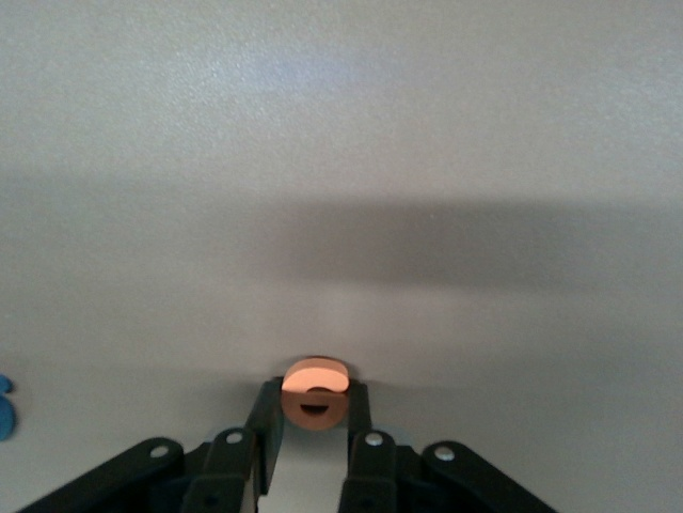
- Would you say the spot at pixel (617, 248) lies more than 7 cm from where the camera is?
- yes
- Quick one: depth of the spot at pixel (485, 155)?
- Along the camera's viewing axis, the spot at pixel (485, 155) is 13.9 cm out.
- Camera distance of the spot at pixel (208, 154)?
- The spot at pixel (208, 154) has a depth from the camera of 14.3 cm.
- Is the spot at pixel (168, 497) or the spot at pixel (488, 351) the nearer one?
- Looking at the spot at pixel (168, 497) and the spot at pixel (488, 351), the camera sits closer to the spot at pixel (168, 497).
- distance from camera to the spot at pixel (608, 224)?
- In this image, the depth of the spot at pixel (608, 224) is roughly 14.2 cm.
